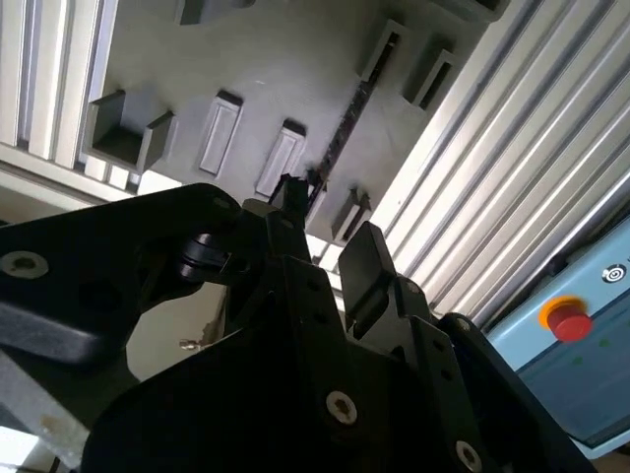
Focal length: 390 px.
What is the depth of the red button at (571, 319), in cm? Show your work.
Actual size: about 2.8 cm
Edge pixels: (555, 336), (581, 310)
Size in pixels = sqrt((581 - 555)^2 + (336 - 310)^2) = 37 px
Depth = focal length * actual size / size in pixels = 390 * 2.8 / 37 = 29.5 cm
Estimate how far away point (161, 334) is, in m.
0.501
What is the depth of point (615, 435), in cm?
40.3
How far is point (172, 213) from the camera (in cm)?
9.4
